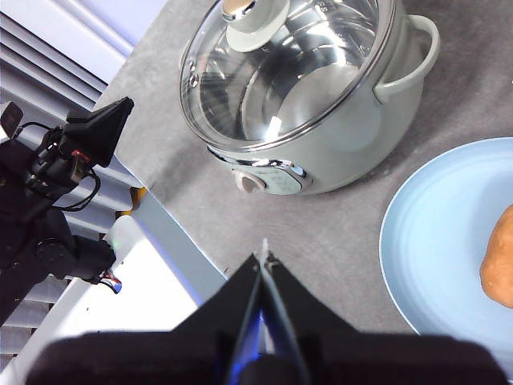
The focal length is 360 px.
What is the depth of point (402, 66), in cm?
30.6
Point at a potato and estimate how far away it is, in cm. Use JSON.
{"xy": [498, 261], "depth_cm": 26.7}
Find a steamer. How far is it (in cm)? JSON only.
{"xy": [321, 151], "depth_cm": 33.4}
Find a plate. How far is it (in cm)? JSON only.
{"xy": [436, 233], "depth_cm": 34.2}
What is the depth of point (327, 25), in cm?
42.2
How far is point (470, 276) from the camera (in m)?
0.32
